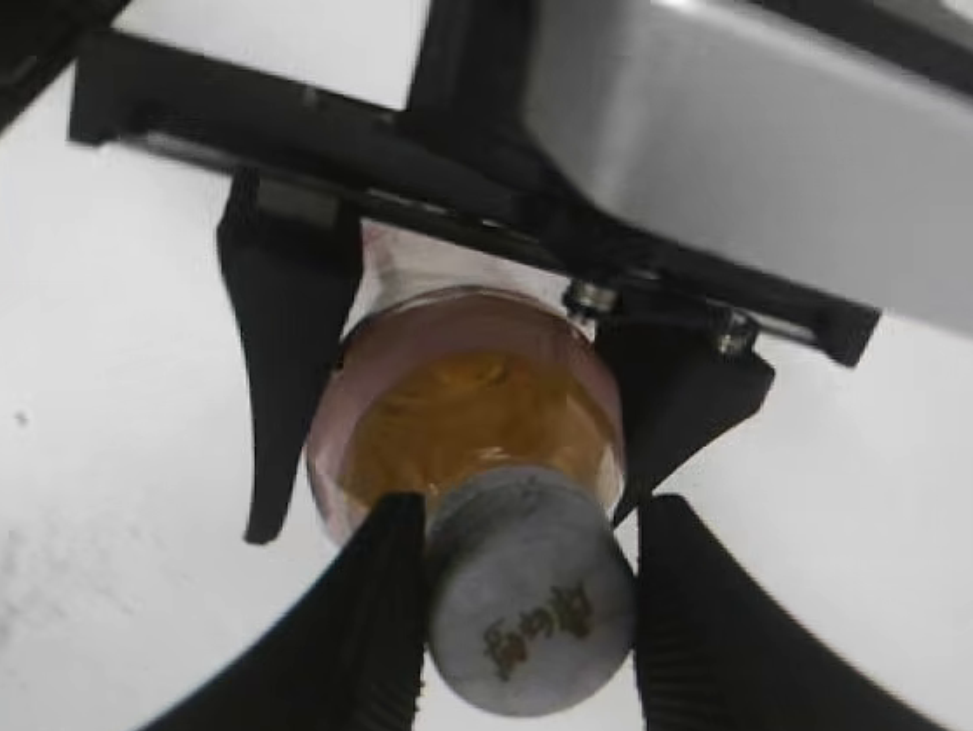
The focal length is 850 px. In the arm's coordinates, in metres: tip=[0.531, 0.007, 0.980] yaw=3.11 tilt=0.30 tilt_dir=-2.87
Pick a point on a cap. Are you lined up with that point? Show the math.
Cap: pixel (530, 595)
Spot straight below the gripper: (534, 566)
Error right in the image ≈ -0.004 m
Error up in the image ≈ 0.003 m
Image right, in the arm's axes = (cos(yaw), sin(yaw)) = (cos(3.11), sin(3.11)) = (-1.000, 0.032)
Image up, in the arm's axes = (-sin(yaw), cos(yaw)) = (-0.032, -1.000)
Move = error right * image right + error up * image up = -0.004 * (-1.000, 0.032) + 0.003 * (-0.032, -1.000) = (0.004, -0.003) m
Goal = tip + move = (0.531, 0.007) + (0.004, -0.003) = (0.535, 0.004) m
Distance to move = sqrt(0.004^2 + (-0.003)^2) = 0.005 m
Lined up (within 0.02 m)? 0.005 < 0.02, so yes
